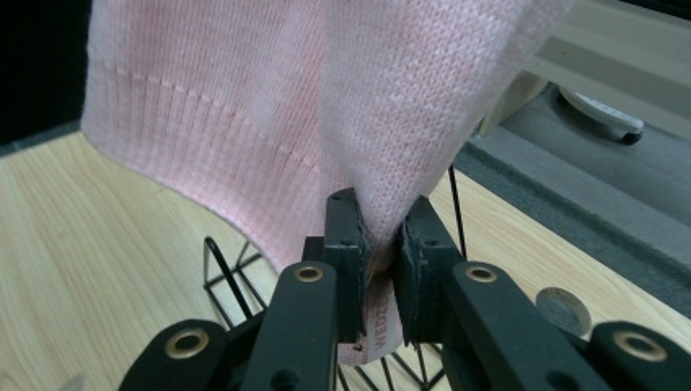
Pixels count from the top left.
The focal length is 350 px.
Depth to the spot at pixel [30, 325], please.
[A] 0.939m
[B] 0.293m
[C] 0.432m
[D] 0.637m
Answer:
B
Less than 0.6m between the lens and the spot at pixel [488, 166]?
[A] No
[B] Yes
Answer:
A
